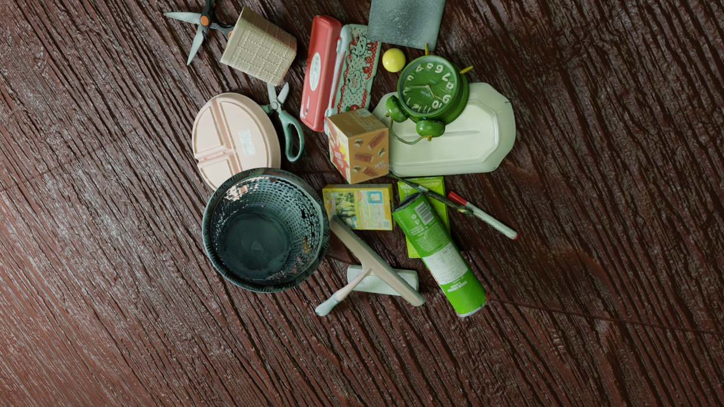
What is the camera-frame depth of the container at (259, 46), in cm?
93.1
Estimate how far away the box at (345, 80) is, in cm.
94.1
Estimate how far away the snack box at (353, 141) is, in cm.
92.0
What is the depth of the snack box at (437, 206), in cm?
98.2
